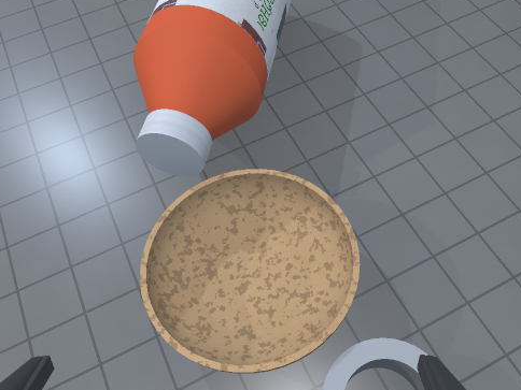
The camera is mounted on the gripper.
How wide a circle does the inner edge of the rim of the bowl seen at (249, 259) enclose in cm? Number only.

8.2

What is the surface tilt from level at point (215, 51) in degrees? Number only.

44

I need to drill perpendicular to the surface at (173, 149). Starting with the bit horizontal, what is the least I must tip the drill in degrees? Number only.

0

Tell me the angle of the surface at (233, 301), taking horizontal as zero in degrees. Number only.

0

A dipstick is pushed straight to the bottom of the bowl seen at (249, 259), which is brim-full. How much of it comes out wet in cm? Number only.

2.1

